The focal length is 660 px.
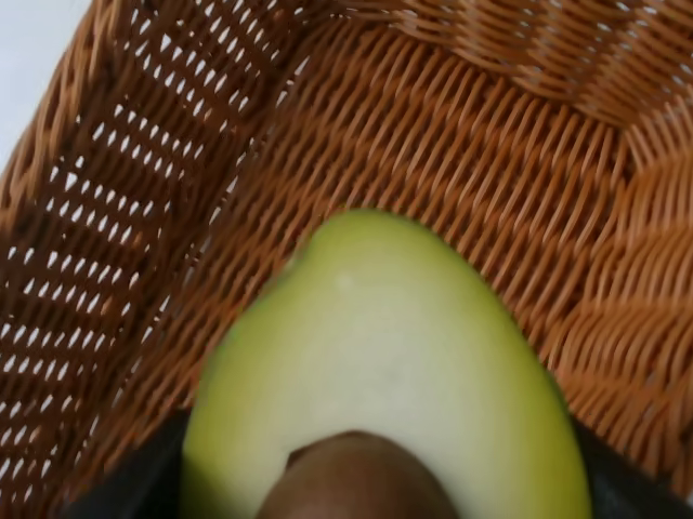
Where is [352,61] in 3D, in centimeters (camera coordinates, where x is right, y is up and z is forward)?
(0.1, 7.0, 23.3)

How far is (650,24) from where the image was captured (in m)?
0.187

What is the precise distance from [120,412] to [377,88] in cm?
14.4

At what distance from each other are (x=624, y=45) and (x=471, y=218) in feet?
0.225

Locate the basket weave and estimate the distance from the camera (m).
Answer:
(454, 141), 0.225 m

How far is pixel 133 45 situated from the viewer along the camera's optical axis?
0.192m

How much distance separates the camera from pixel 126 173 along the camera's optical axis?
208 millimetres

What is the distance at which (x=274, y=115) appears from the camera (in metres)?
0.234

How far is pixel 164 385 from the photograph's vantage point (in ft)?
0.749

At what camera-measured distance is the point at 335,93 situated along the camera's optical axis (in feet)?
0.765

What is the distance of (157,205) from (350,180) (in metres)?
0.066

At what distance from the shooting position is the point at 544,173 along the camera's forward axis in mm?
220

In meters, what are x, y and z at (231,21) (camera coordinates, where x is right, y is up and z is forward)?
(-0.039, 0.079, 0.219)

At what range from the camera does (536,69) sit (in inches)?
8.61

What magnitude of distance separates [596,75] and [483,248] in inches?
2.53
